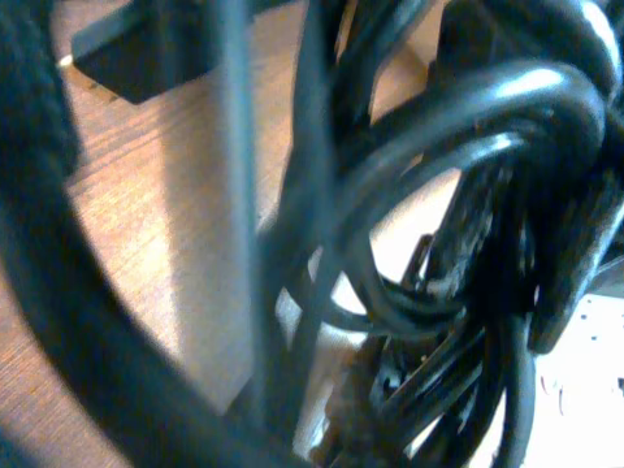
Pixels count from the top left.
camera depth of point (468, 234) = 0.079 m
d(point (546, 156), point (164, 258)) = 0.345 m
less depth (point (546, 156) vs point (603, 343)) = Point (546, 156)
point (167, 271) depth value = 0.369 m
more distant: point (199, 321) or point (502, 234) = Point (199, 321)
